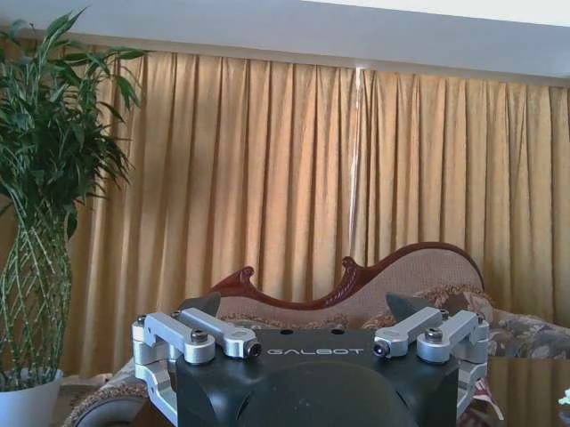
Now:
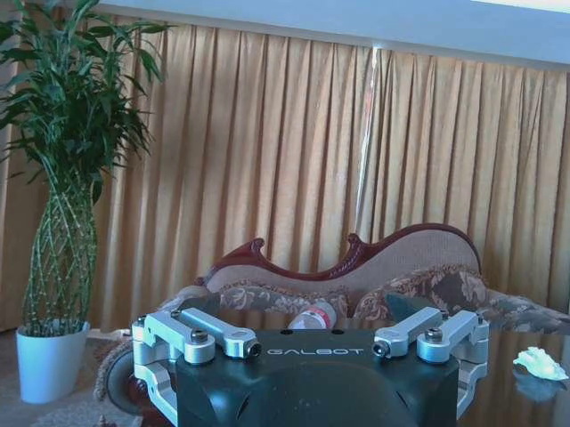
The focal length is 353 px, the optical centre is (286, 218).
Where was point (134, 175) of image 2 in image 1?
[115, 206]
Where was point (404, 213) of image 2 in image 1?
[399, 234]
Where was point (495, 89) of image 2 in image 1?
[480, 105]
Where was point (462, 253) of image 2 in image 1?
[464, 272]
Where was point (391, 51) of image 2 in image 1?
[374, 71]
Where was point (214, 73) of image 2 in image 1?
[196, 99]
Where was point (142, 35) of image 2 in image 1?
[121, 62]
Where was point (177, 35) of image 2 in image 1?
[157, 62]
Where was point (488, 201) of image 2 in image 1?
[483, 217]
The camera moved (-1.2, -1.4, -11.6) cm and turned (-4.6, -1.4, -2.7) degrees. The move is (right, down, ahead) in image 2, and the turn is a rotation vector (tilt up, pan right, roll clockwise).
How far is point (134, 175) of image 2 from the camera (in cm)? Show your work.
Same point in image 1: (115, 206)
Lens distortion: small
Corrected for the turn = (115, 206) rotated by (4.6, 1.4, 2.7) degrees = (126, 170)
Parallax in x = 126 - 134 = -8 px, too small to triangulate
Depth by eye: about 254.5 cm
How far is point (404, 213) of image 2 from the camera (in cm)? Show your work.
Same point in image 1: (399, 234)
Lens distortion: small
Corrected for the turn = (399, 234) rotated by (4.6, 1.4, 2.7) degrees = (408, 211)
Parallax in x = 408 - 404 = 4 px, too small to triangulate
Depth by eye: about 272.4 cm
